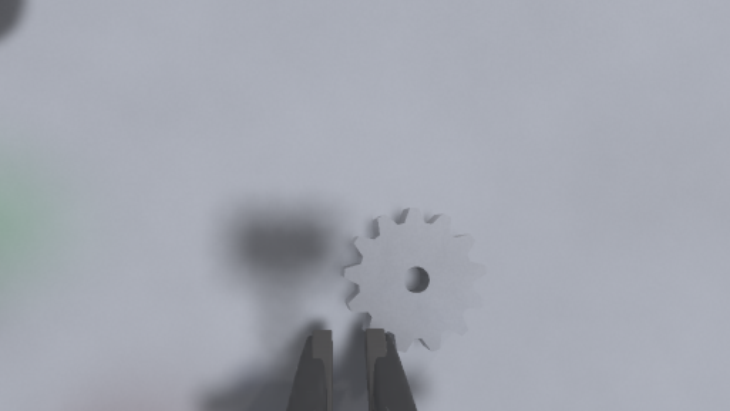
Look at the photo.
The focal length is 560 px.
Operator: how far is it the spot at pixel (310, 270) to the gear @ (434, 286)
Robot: about 3.4 cm
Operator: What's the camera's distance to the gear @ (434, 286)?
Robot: about 15.0 cm
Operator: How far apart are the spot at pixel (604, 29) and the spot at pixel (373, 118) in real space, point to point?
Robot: about 7.5 cm
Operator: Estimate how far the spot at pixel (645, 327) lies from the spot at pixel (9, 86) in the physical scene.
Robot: about 19.1 cm
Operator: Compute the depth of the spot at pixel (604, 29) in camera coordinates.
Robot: about 17.2 cm
